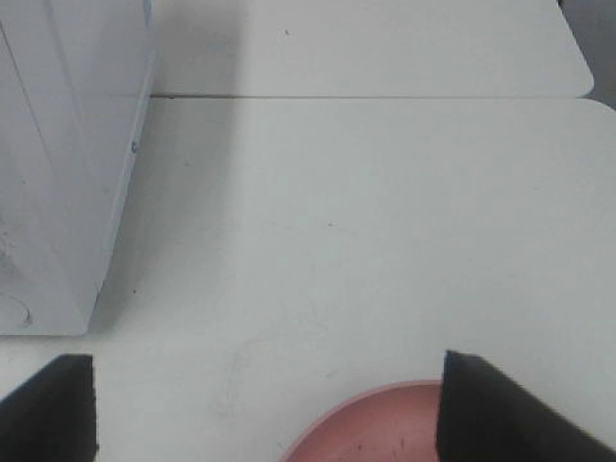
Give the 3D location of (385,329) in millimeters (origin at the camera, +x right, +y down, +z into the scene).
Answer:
(50, 64, 422)

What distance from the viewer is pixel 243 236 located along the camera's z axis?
466 millimetres

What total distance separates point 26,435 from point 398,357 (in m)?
0.340

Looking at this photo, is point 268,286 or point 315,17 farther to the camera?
point 315,17

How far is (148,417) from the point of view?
1.219 feet

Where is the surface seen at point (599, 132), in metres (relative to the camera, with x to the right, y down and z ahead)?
(0.245, -0.083, 0.564)

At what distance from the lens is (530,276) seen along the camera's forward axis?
1.500 ft

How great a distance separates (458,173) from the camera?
0.521 meters

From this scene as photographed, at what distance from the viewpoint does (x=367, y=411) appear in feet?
1.175

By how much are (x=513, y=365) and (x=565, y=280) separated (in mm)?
84

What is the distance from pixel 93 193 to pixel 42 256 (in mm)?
70

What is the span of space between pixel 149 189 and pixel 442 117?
258 millimetres

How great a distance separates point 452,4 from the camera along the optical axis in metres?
0.679

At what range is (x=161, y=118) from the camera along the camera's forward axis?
1.783 ft

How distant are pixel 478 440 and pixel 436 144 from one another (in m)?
0.457

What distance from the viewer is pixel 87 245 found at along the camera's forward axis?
37.9 cm

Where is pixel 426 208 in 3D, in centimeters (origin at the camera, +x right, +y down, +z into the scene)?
(9.0, -1.7, 49.4)

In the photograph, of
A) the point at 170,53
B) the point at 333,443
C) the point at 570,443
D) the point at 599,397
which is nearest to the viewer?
the point at 570,443

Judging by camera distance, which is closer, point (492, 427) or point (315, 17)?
point (492, 427)

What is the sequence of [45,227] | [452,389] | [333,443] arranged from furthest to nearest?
1. [333,443]
2. [45,227]
3. [452,389]

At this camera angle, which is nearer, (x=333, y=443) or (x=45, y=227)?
(x=45, y=227)

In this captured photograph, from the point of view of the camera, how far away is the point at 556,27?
2.157 feet

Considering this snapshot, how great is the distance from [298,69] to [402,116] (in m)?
0.108
